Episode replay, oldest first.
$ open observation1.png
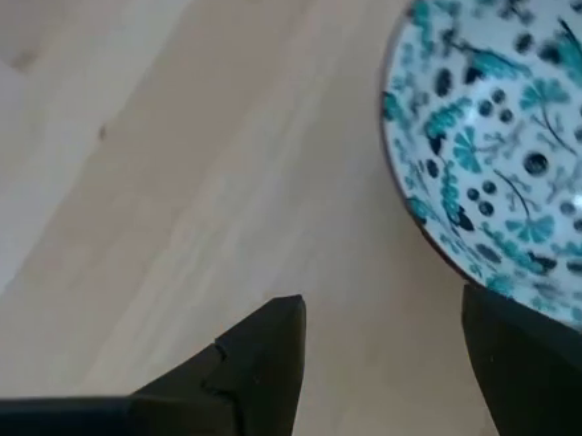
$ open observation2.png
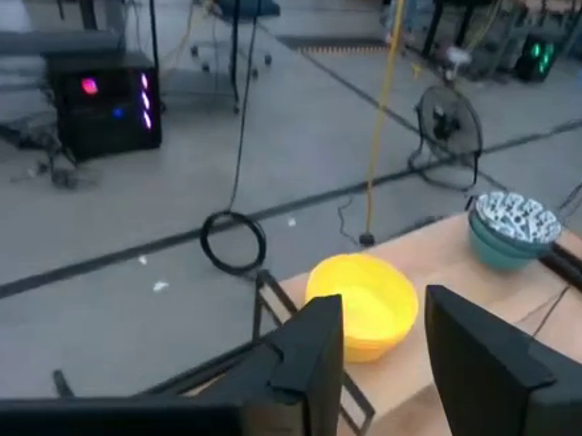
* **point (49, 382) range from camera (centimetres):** 135.9
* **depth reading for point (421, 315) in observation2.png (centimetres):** 52.6
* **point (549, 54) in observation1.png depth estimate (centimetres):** 14.8
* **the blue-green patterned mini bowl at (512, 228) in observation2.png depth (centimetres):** 54.3
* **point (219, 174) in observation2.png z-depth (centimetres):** 234.9
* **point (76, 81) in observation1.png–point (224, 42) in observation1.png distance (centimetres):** 6.6
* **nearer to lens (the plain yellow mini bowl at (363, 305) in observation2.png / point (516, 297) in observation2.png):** plain yellow mini bowl at (363, 305) in observation2.png
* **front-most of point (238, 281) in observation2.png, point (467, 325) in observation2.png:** point (467, 325) in observation2.png
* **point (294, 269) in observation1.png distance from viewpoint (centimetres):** 16.8
